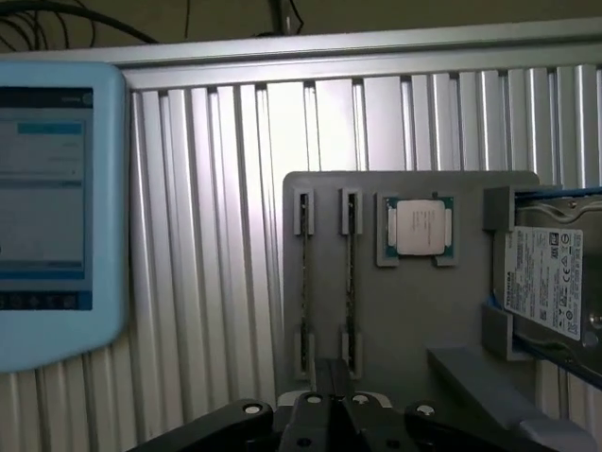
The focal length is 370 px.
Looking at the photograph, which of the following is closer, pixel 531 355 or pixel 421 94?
pixel 531 355

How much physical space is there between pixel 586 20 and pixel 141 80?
1.199ft

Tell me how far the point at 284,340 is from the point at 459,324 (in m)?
0.14

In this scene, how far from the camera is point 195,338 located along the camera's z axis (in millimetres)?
308

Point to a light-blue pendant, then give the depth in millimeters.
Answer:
(54, 207), 274 millimeters

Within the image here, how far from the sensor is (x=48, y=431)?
311 mm

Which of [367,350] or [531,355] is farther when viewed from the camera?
[367,350]

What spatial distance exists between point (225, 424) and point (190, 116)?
0.27 metres

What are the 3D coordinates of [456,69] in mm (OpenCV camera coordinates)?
(128, -129, 305)

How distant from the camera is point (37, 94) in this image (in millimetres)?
272

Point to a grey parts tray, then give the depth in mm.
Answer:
(415, 311), 300 mm

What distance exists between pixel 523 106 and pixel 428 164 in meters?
0.09

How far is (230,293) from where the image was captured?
30.9 cm

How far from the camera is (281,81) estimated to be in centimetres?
30.6

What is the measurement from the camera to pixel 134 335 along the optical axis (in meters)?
0.31

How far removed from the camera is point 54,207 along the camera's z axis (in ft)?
0.90

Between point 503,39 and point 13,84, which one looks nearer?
point 13,84

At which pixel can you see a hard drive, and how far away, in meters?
(552,284), 0.224 meters

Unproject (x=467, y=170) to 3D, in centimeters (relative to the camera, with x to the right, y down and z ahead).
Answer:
(13.4, -4.4, 29.9)

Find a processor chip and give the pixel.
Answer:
[419,228]

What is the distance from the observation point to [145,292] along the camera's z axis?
30.7 cm
